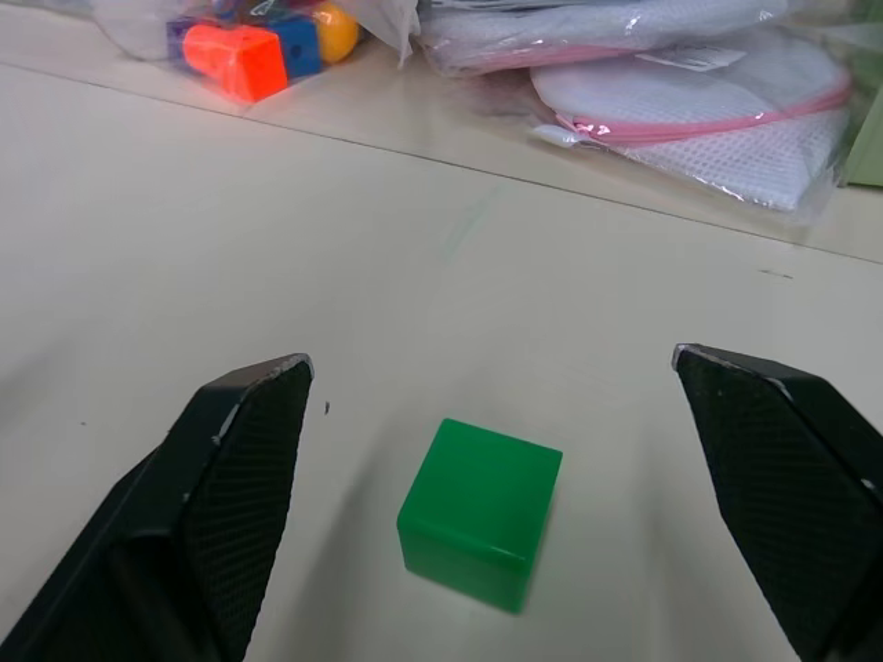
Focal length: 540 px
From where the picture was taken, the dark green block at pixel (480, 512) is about 0.109 meters away.
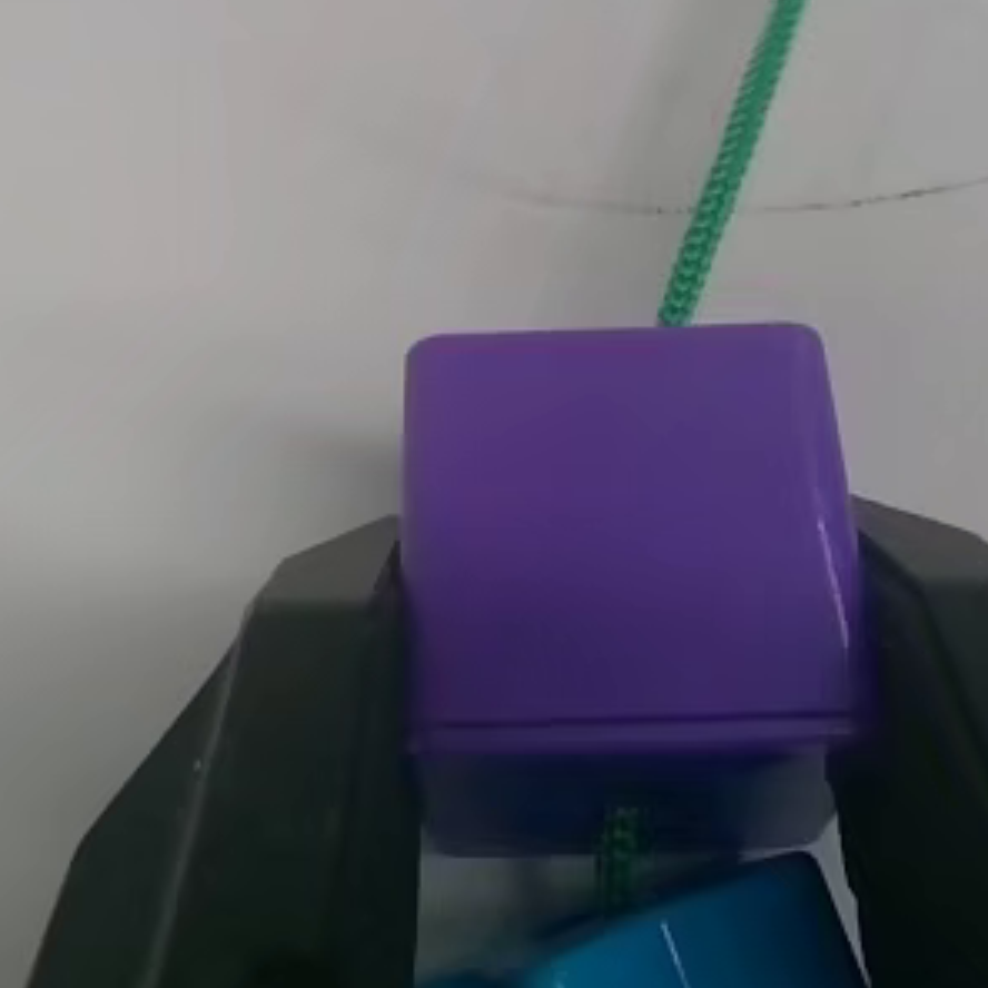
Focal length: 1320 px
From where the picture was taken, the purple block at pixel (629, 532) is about 0.080 meters away.
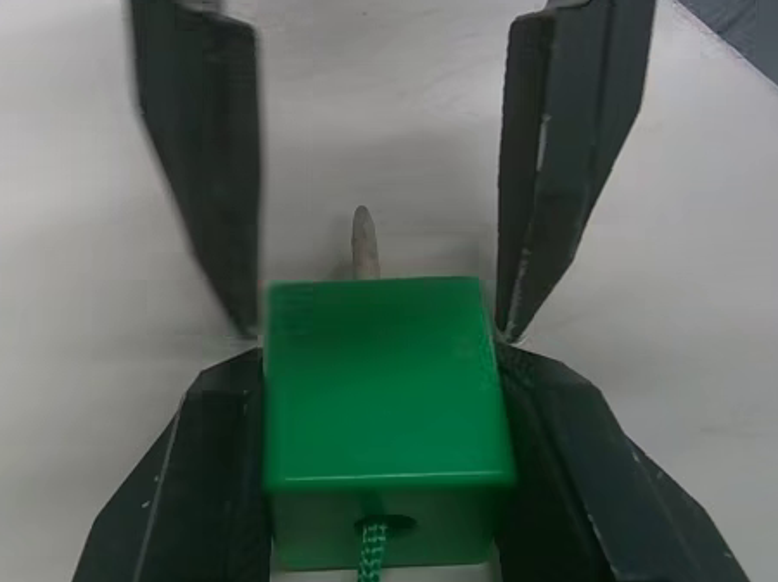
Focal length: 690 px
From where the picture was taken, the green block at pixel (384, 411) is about 0.075 meters away.
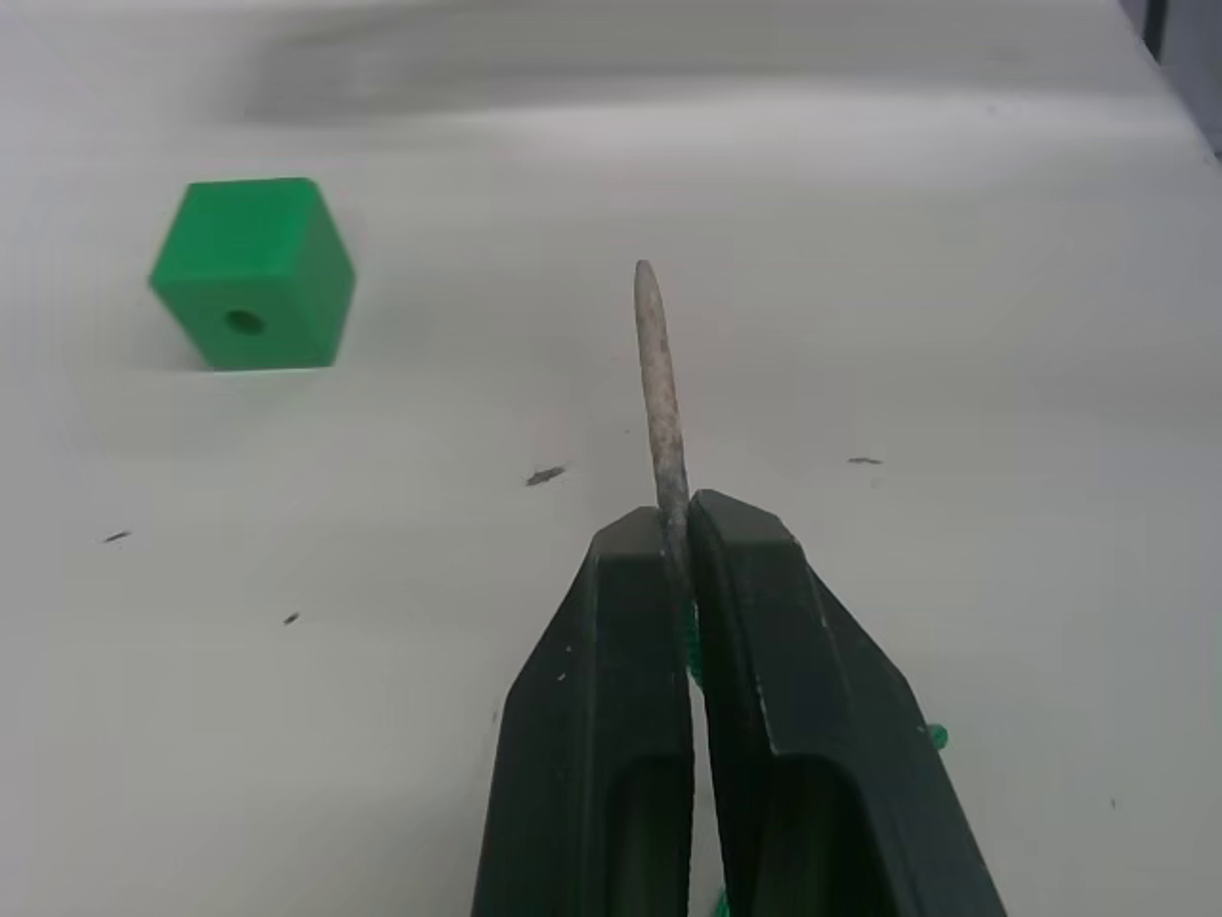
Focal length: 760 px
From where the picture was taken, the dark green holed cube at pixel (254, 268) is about 0.144 meters away.
